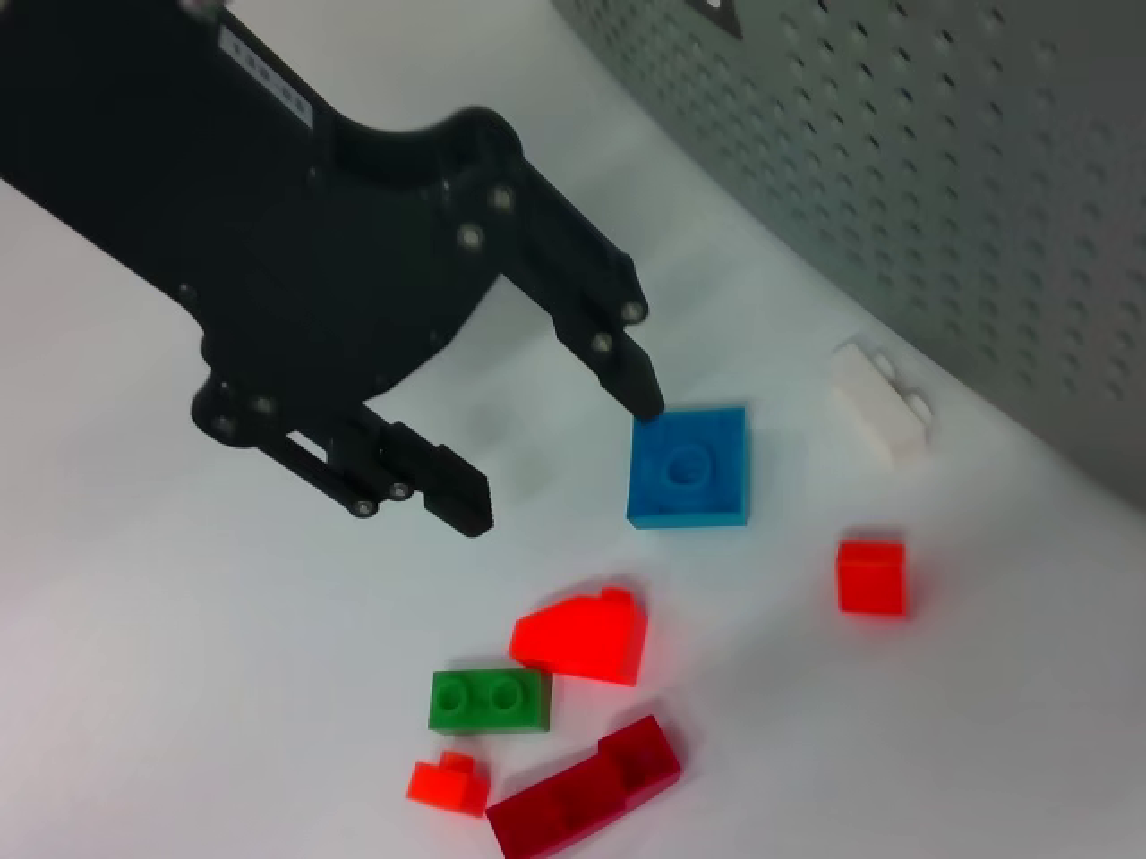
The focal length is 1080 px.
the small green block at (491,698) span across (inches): 0.6
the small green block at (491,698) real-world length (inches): 1.3
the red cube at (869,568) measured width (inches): 0.6
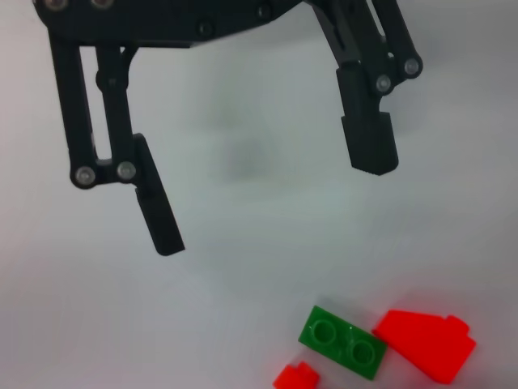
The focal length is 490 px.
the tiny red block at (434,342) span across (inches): 0.8
